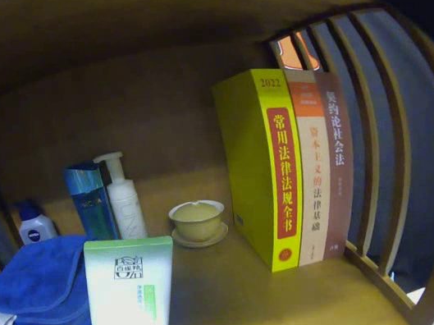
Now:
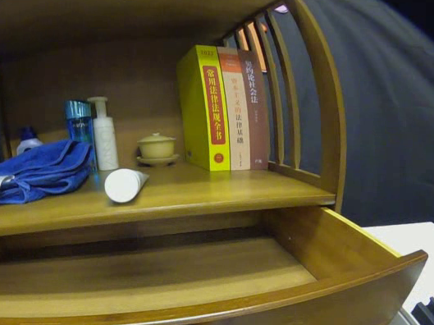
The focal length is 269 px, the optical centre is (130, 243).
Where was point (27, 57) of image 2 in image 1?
[1, 96]
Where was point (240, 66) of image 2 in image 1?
[321, 104]
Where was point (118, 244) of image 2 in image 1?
out of view
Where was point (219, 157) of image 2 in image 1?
[286, 253]
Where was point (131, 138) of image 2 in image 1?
[161, 204]
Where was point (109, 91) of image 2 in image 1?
[123, 136]
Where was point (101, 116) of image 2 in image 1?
[117, 181]
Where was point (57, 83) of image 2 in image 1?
[51, 131]
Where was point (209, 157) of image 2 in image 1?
[273, 252]
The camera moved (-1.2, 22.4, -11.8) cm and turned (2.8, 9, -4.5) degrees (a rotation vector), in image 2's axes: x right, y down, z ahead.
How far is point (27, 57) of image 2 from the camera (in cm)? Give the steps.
In image 1: (1, 96)
Lens distortion: too large to triangulate
Depth by eye ≈ 47.4 cm
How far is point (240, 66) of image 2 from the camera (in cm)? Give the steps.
In image 1: (321, 104)
Lens distortion: too large to triangulate
Depth by eye ≈ 36.3 cm
